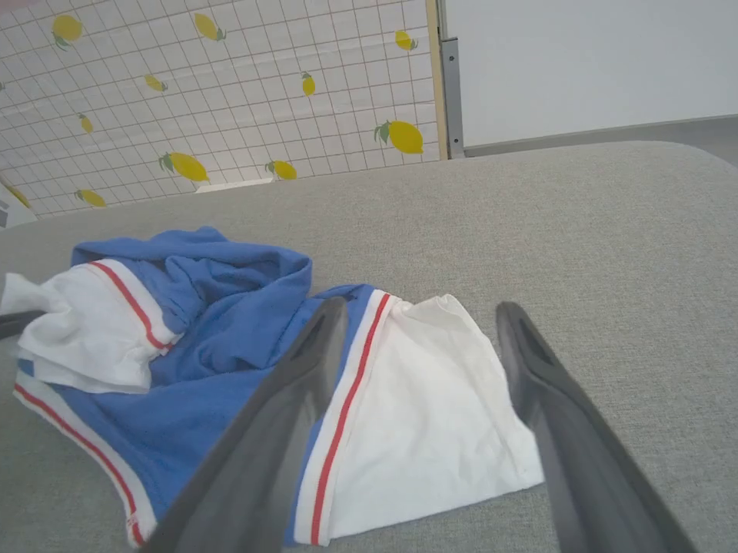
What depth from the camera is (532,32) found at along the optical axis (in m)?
0.760

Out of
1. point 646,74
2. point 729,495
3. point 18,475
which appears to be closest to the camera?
point 729,495

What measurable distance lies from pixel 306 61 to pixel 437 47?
26.1cm

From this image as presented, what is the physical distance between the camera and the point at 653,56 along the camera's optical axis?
765 mm

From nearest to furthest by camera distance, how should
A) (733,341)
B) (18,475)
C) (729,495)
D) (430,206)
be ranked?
(729,495) → (733,341) → (18,475) → (430,206)

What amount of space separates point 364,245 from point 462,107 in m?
0.688

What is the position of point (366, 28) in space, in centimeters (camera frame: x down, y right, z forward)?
(-47.2, -0.5, 71.4)

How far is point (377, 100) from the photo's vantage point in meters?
0.800

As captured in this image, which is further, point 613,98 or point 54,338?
point 613,98

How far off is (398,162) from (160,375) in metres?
0.747

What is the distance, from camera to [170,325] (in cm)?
25.0

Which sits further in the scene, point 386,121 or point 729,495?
point 386,121

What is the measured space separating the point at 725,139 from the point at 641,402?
1.128 metres

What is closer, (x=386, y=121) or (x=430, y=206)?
(x=430, y=206)

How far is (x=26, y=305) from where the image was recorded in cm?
22.5

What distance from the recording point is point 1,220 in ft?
3.689

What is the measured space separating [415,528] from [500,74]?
2.965 feet

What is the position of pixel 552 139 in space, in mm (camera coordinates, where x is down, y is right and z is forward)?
(-347, 462, 912)

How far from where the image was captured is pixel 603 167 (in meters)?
0.372

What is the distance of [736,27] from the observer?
0.705 metres

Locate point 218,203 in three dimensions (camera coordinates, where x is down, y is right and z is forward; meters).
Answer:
(-0.086, -0.174, 0.460)

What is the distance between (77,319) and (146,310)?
0.034m

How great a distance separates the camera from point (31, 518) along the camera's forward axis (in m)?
0.228
